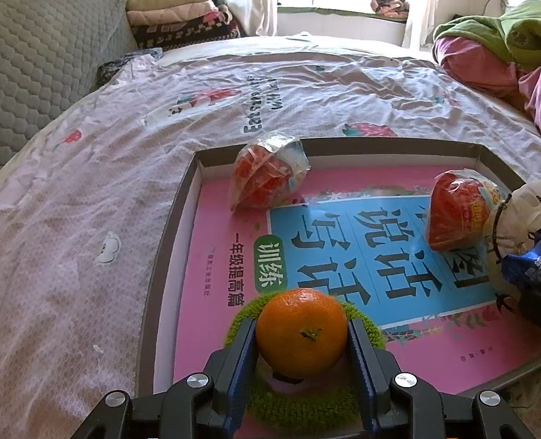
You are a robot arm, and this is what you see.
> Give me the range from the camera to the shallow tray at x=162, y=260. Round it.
approximately 0.16 m
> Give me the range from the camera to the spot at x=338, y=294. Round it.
approximately 0.16 m
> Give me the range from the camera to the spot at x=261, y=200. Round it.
approximately 0.20 m
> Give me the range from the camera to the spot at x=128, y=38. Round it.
approximately 1.20 m
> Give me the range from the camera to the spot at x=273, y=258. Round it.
approximately 0.18 m
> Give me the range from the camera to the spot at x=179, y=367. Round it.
approximately 0.13 m
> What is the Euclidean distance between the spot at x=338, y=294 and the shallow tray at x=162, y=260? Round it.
approximately 0.10 m
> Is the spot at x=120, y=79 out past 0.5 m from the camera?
yes
